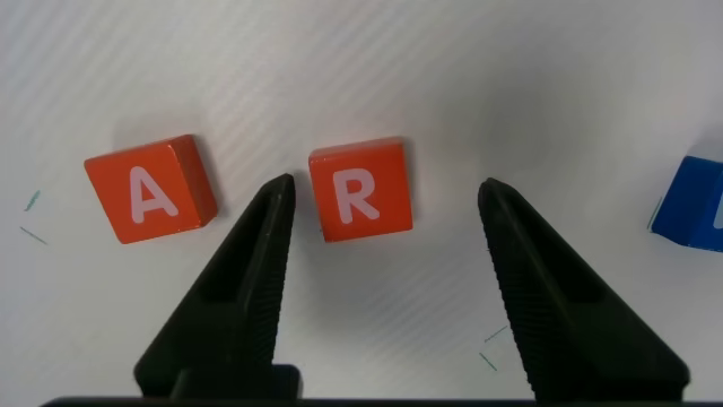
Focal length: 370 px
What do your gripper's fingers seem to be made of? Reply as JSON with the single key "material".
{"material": "plastic"}
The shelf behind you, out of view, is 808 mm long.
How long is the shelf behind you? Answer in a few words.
808 mm
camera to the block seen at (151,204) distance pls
approx. 11.6 cm
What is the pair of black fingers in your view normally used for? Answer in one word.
Gripping
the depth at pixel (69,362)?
approx. 15.3 cm
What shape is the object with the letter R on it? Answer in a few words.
A cube-like block
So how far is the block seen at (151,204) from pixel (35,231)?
approx. 5.8 cm
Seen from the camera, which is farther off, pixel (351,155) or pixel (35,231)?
pixel (35,231)
